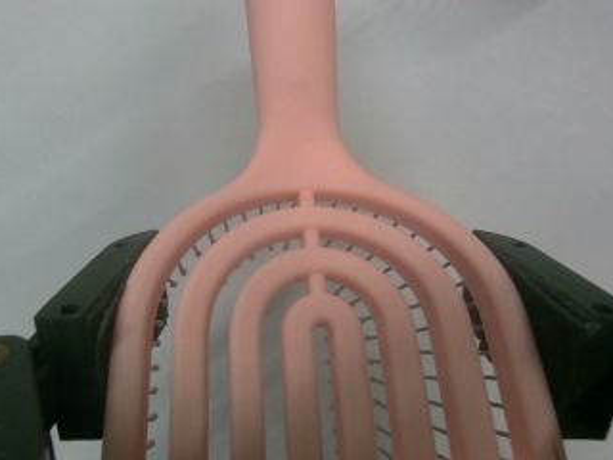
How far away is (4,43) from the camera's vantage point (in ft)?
0.587

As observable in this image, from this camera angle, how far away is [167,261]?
0.076 meters

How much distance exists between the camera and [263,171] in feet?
0.278

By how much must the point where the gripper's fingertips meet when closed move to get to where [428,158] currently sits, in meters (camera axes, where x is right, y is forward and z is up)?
(0.050, 0.065, 0.038)

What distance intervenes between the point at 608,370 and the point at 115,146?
0.172 metres

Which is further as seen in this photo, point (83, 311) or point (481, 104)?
point (481, 104)

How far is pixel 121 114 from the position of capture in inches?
6.83

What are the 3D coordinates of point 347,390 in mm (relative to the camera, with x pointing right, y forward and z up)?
(6, 66, -25)

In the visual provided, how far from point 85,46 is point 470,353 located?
199 millimetres

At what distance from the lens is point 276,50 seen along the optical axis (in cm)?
8.9

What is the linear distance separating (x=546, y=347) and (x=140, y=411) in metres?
0.067

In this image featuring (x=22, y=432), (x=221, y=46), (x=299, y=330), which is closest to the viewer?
(x=22, y=432)

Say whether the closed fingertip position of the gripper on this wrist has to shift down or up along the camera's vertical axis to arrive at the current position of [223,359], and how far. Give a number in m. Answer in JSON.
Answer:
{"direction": "down", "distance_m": 0.039}

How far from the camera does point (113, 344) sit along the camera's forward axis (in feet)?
0.221

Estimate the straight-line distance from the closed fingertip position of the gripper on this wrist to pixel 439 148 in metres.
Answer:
0.097

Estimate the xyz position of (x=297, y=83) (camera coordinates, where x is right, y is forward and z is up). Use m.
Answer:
(-0.002, 0.088, 0.031)

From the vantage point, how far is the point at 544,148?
0.185 metres

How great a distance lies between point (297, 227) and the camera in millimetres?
79

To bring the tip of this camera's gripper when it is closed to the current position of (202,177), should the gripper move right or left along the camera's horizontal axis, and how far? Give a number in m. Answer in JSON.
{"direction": "left", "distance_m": 0.044}

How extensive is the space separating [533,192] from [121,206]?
169 millimetres

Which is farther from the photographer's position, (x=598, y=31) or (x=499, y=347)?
(x=598, y=31)

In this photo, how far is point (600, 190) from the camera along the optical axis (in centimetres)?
18.1

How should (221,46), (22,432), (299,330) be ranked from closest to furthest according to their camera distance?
(22,432) → (299,330) → (221,46)

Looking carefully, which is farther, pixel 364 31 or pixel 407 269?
pixel 364 31

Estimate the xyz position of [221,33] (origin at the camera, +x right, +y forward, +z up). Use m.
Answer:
(-0.040, 0.189, 0.091)

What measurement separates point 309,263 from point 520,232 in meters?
0.130

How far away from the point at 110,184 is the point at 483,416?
15.3cm
